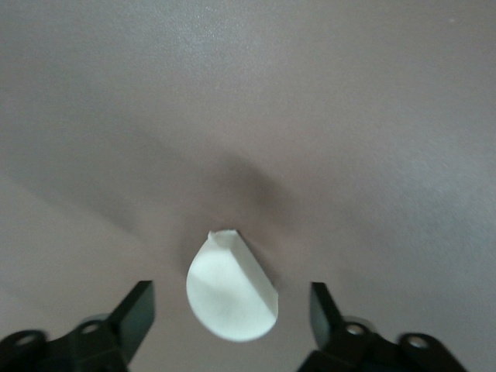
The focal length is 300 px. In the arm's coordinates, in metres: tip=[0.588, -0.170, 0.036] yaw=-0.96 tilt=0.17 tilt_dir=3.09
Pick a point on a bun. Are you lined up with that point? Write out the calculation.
Bun: at (231, 293)
Spot straight below the gripper: (232, 298)
Error right in the image ≈ 0.000 m
Error up in the image ≈ 0.003 m
Image right, in the arm's axes = (cos(yaw), sin(yaw)) = (cos(-0.96), sin(-0.96)) = (0.574, -0.819)
Image up, in the arm's axes = (-sin(yaw), cos(yaw)) = (0.819, 0.574)
Move = error right × image right + error up × image up = 0.000 × (0.574, -0.819) + 0.003 × (0.819, 0.574) = (0.002, 0.002) m
Target = tip + move = (0.588, -0.170) + (0.002, 0.002) = (0.590, -0.168) m
Distance to move = √(0.002² + 0.002²) = 0.003 m
Lined up (within 0.02 m)? 0.003 < 0.02, so yes
